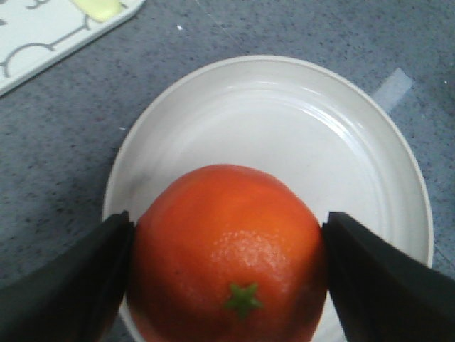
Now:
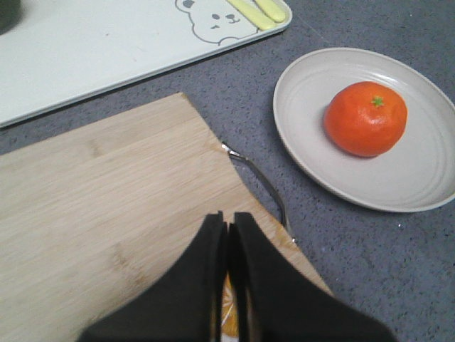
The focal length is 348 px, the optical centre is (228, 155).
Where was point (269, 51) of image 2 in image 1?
[111, 63]
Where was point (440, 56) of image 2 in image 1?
[391, 25]
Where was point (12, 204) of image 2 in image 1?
out of view
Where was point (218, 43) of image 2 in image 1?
[4, 66]
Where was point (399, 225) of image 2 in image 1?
out of view
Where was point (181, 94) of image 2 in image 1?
out of view
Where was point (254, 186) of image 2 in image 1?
out of view
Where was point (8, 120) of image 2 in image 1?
out of view
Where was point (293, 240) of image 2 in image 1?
out of view
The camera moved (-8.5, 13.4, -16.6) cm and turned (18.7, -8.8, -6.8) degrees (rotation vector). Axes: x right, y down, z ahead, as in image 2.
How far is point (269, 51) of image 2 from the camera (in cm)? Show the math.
In image 1: (111, 63)
Lens distortion: small
Without the rotation = (111, 63) rotated by (-18.7, 8.8, 6.8) degrees = (176, 171)
Disparity in y = 171 − 51 = 120 px
Pixels from centre = 171 − 155 = 16 px
Depth = (focal length × move down − pixels from centre × move ahead) ÷ disparity = (348 × 13.4 − 16 × (-16.6)) ÷ 120 = (4663.2 − (-265.6)) ÷ 120 = 4928.8 ÷ 120 = 41.1 cm
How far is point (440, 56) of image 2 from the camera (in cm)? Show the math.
In image 1: (391, 25)
Lens distortion: small
Without the rotation = (391, 25) rotated by (-18.7, 8.8, 6.8) degrees = (458, 162)
Disparity in y = 162 − 56 = 106 px
Pixels from centre = 162 − 155 = 7 px
Depth = (focal length × move down − pixels from centre × move ahead) ÷ disparity = (348 × 13.4 − 7 × (-16.6)) ÷ 106 = (4663.2 − (-116.2)) ÷ 106 = 4779.4 ÷ 106 = 45.1 cm
